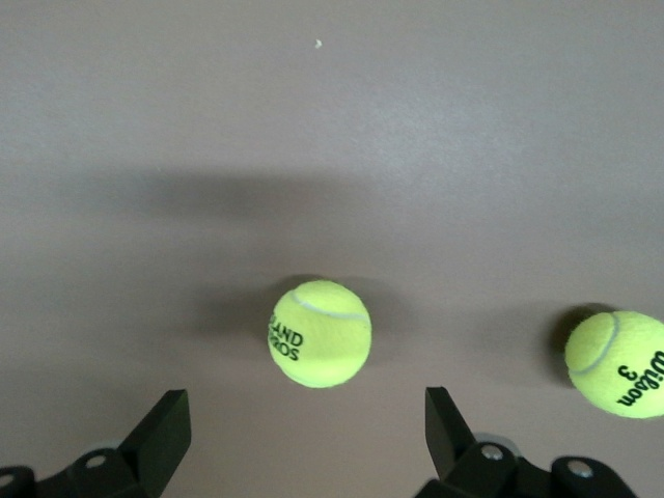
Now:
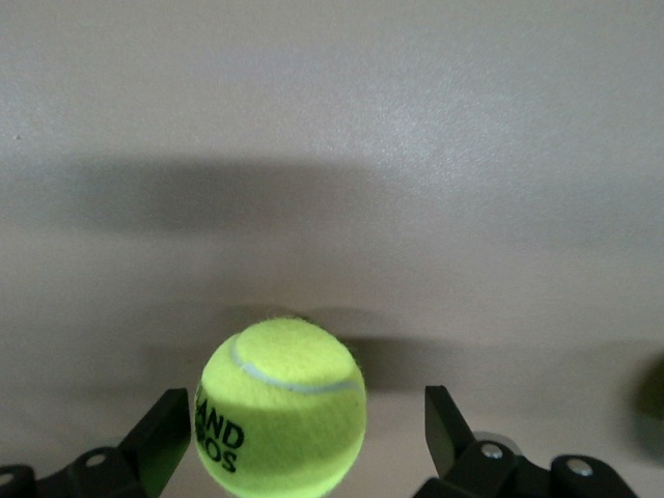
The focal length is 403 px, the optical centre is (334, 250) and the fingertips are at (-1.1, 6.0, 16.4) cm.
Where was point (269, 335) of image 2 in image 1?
[314, 287]
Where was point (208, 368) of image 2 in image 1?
[278, 305]
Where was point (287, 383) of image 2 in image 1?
[326, 311]
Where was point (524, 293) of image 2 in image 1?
[474, 269]
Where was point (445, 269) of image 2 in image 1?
[422, 253]
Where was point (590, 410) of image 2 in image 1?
[519, 347]
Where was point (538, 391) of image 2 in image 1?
[484, 334]
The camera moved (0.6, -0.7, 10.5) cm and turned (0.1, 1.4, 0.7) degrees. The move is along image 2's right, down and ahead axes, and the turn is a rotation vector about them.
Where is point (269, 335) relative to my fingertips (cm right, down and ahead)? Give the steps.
Same point in image 1: (314, 287)
Lens distortion: small
Without the rotation = (314, 287) rotated by (-0.1, -1.4, -0.7) degrees = (305, 288)
Shift in y = 288 - 335 = -47 px
Pixels from centre = 288 - 250 = 38 px
Depth = (focal length * move down - pixels from centre * move ahead) / shift = (403 * (-0.7) - 38 * 10.5) / (-47) = (-282.1 - 399) / (-47) = -681.1 / (-47) = 14.5 cm
Right of the camera = (x - centre x) * depth / focal length = (269 - 334) * 14.5 / 403 = -2.3 cm
Down from the camera = (y - centre y) * depth / focal length = (335 - 250) * 14.5 / 403 = 3.1 cm
From the fingertips = (right, down, depth) - fingertips = (-2.3, 3.1, 14.5) - (-1.1, 6.0, 16.4) = (-1.2, -2.9, -1.9) cm
If I closed now, would that point be between the fingertips? no
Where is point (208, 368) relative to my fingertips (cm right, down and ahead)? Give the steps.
Same point in image 1: (278, 305)
Lens distortion: small
Without the rotation = (278, 305) rotated by (-0.1, -1.4, -0.7) degrees = (269, 307)
Shift in x = 269 - 208 = 61 px
Pixels from centre = 269 - 334 = -65 px
Depth = (focal length * move right - pixels from centre * move ahead) / shift = (403 * 0.6 - (-65) * 10.5) / 61 = (241.8 - (-682.5)) / 61 = 924.3 / 61 = 15.2 cm
Right of the camera = (x - centre x) * depth / focal length = (208 - 334) * 15.2 / 403 = -4.8 cm
Down from the camera = (y - centre y) * depth / focal length = (368 - 250) * 15.2 / 403 = 4.5 cm
From the fingertips = (right, down, depth) - fingertips = (-4.8, 4.5, 15.2) - (-1.1, 6.0, 16.4) = (-3.7, -1.5, -1.2) cm
If I closed now, would that point be between the fingertips? maybe
